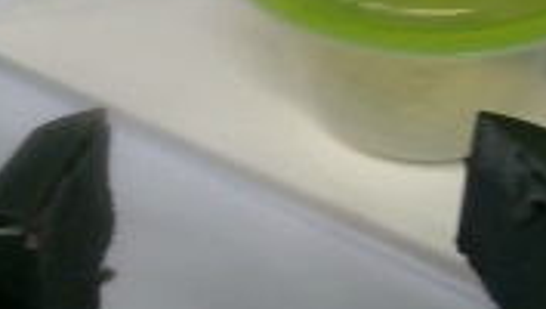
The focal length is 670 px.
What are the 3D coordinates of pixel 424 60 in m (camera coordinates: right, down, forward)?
(0.034, -0.021, 0.153)

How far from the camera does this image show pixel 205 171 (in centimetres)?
23.5

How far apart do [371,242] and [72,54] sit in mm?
143

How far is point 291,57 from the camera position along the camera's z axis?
9.76 inches

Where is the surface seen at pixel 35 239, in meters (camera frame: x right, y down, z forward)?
(-0.025, 0.009, 0.068)

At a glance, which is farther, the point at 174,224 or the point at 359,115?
the point at 174,224

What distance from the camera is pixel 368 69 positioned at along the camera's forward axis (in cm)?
17.7

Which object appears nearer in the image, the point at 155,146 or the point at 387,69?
the point at 387,69

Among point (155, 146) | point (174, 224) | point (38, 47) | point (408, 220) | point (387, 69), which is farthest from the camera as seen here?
point (38, 47)

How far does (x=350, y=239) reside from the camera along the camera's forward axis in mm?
210

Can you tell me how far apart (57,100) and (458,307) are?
0.565 feet

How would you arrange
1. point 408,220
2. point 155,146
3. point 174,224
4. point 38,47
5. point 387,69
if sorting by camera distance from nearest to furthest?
point 387,69 < point 408,220 < point 174,224 < point 155,146 < point 38,47

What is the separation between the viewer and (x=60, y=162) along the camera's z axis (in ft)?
0.269

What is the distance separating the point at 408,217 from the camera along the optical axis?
19.9 cm

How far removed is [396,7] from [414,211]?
63mm

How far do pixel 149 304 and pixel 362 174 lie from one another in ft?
0.250

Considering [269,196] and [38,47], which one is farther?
[38,47]

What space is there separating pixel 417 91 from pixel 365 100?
17mm

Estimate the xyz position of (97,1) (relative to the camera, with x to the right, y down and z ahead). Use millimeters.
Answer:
(-77, -67, 286)

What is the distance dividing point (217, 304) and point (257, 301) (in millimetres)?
12

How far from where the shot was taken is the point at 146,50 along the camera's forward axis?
26.1cm

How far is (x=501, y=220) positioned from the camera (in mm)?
88

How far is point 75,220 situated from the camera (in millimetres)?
81
